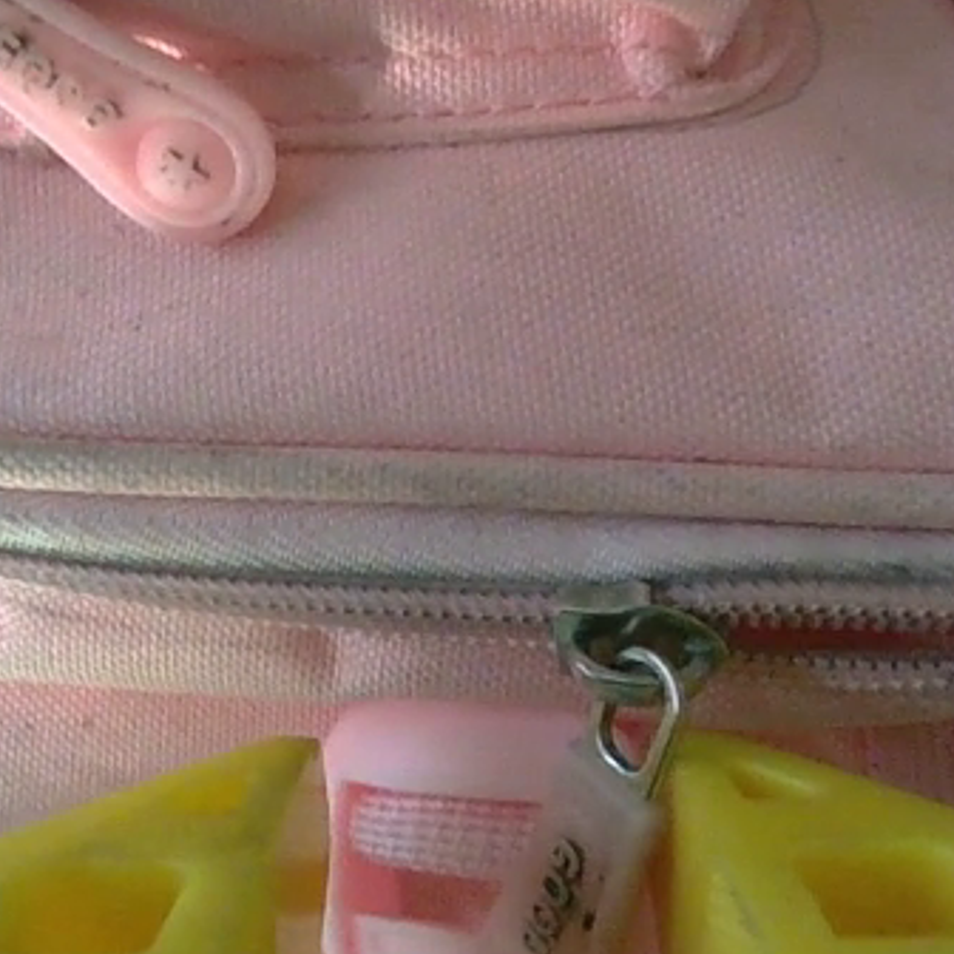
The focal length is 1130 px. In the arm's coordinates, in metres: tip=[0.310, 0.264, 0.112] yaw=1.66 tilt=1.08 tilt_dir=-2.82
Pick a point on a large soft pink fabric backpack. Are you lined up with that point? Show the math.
Large soft pink fabric backpack: pixel (225, 194)
Going straight down, the gripper lands at: (481, 792)
Offset right in the image ≈ -0.005 m
Offset up in the image ≈ 0.037 m
Image right, in the arm's axes = (cos(yaw), sin(yaw)) = (cos(1.66), sin(1.66)) = (-0.089, 0.996)
Image up, in the arm's axes = (-sin(yaw), cos(yaw)) = (-0.996, -0.089)
Move = offset right × image right + offset up × image up = -0.005 × (-0.089, 0.996) + 0.037 × (-0.996, -0.089) = (-0.036, -0.008) m
New position = tip + move = (0.310, 0.264) + (-0.036, -0.008) = (0.274, 0.256) m
Length of the move = √((-0.036)² + (-0.008)²) = 0.037 m
Lined up (within 0.02 m)? 0.037 ≥ 0.02, so no
